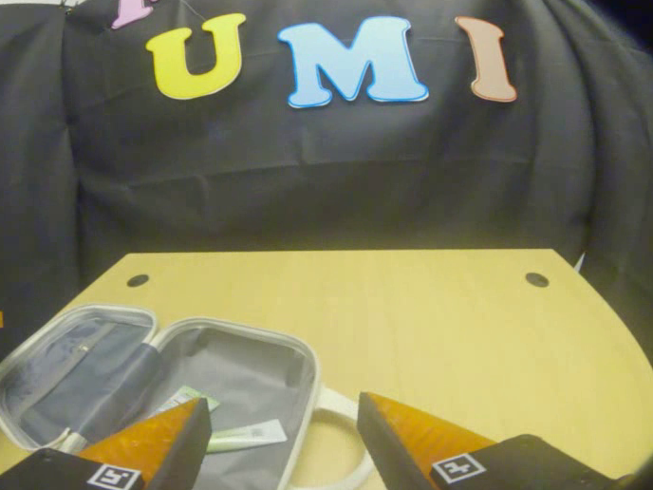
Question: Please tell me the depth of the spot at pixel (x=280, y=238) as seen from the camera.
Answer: 837 mm.

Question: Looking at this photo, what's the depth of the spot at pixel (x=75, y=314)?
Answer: 326 mm.

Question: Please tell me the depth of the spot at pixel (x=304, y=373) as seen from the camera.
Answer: 309 mm.

